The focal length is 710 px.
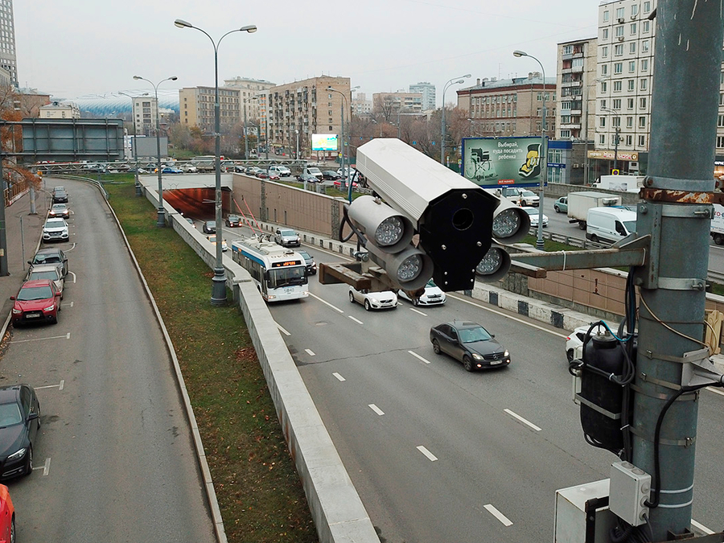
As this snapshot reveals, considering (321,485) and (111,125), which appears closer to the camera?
(321,485)

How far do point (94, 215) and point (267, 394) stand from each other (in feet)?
148

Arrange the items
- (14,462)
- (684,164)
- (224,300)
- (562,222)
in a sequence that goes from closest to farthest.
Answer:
(684,164), (14,462), (224,300), (562,222)

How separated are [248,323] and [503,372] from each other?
28.9 ft

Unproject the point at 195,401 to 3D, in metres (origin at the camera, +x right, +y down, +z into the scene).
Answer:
(-4.05, 3.17, 17.33)

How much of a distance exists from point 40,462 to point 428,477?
7829 millimetres

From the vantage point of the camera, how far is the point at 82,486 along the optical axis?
1335cm

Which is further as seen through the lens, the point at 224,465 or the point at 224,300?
the point at 224,300

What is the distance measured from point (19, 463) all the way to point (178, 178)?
210 feet

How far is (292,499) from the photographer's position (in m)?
12.3

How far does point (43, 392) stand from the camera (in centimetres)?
1852

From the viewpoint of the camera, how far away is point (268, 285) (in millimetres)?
30624

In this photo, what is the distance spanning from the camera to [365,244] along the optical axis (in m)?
5.44

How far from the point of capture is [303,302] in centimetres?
3138

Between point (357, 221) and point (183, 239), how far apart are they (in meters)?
41.1

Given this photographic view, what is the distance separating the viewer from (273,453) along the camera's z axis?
14.3m

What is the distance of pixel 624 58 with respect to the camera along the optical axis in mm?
65990

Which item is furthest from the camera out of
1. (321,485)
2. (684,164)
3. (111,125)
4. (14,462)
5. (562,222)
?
(562,222)

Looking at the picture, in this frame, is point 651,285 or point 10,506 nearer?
point 651,285

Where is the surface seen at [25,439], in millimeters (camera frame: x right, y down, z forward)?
(-6506, 3254, 13921)

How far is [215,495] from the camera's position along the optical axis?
1257 cm

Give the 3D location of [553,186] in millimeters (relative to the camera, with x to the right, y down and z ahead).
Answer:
(17443, -7782, 63726)

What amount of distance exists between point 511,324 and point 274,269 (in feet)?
35.4
